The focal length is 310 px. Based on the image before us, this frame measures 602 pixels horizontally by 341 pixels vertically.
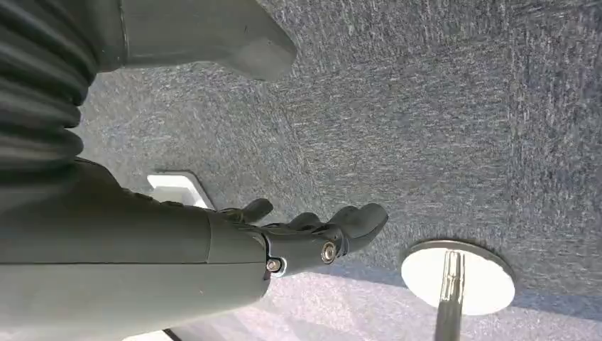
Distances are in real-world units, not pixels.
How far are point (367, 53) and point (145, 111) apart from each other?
2.615 ft

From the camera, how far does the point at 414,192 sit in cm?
81.0

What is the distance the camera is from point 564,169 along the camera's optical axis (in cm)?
62.1

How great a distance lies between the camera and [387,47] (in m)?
0.611

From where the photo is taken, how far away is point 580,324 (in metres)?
0.867

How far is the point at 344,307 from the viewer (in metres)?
1.357

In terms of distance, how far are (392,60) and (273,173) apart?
0.512m

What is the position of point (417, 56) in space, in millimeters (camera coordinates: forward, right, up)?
(600, 228, 228)

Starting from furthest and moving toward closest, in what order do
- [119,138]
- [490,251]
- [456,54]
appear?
[119,138] → [490,251] → [456,54]

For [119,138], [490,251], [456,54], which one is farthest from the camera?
[119,138]

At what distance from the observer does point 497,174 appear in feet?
2.249

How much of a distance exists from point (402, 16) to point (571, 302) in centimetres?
88.9

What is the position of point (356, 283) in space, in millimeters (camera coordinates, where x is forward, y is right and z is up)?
(1190, 215, -431)

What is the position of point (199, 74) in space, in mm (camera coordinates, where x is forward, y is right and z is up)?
(854, -285, 275)

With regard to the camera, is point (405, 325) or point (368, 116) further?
point (405, 325)

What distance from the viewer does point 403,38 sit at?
589 mm

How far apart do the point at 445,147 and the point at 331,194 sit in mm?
362

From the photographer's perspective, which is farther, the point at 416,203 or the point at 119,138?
the point at 119,138

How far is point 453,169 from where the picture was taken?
722 mm

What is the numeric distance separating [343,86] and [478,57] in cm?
27.1

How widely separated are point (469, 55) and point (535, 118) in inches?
7.17

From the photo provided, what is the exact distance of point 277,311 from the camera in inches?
65.57
